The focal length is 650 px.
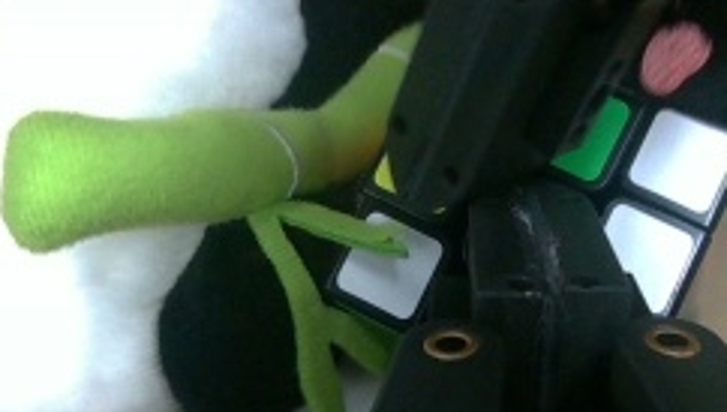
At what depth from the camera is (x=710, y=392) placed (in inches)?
2.21

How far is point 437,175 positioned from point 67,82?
0.070 meters

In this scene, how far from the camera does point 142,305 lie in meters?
0.124

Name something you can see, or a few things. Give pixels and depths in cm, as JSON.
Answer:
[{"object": "panda", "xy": [52, 160], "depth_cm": 8.6}]

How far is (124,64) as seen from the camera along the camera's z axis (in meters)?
0.124

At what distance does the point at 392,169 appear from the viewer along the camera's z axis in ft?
0.320

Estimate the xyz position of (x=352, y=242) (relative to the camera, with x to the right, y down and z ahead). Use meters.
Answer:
(-0.001, 0.005, 0.095)

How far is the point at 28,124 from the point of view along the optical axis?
89 mm

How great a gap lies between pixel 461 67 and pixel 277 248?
0.038m

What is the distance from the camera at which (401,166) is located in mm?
95

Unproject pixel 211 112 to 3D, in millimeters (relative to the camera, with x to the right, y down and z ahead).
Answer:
(-23, -14, 104)

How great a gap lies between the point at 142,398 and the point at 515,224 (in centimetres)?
8.4

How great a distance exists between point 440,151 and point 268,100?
0.198 feet

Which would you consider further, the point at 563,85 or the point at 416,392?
the point at 563,85

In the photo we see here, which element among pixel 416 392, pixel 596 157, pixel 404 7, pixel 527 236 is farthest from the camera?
pixel 404 7

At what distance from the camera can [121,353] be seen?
126 millimetres

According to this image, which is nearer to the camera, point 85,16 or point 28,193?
point 28,193

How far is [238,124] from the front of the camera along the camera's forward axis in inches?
4.10
